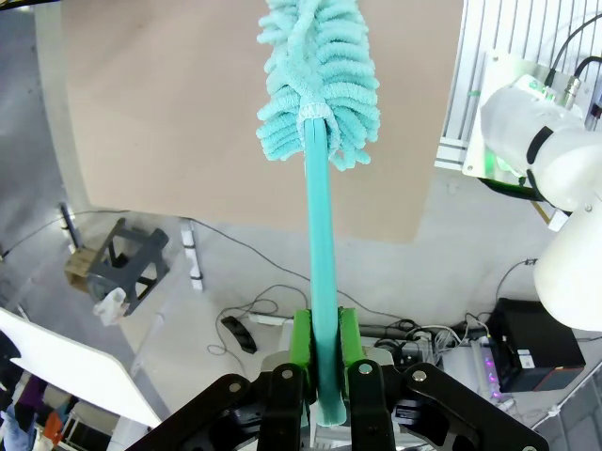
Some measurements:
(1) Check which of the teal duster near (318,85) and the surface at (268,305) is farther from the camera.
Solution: the surface at (268,305)
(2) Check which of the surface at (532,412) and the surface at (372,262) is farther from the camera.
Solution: the surface at (532,412)
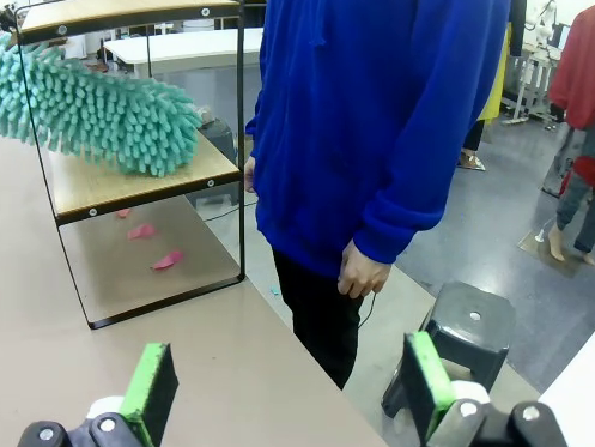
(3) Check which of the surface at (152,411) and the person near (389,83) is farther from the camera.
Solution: the person near (389,83)
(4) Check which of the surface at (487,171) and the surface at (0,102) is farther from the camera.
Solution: the surface at (487,171)
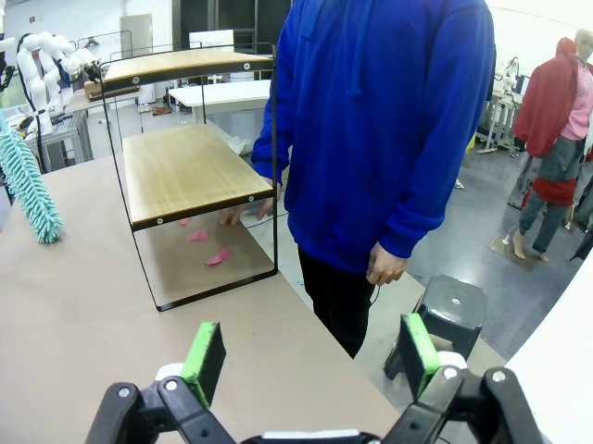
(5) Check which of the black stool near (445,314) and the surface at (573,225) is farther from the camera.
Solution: the surface at (573,225)
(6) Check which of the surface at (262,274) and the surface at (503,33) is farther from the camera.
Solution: the surface at (503,33)
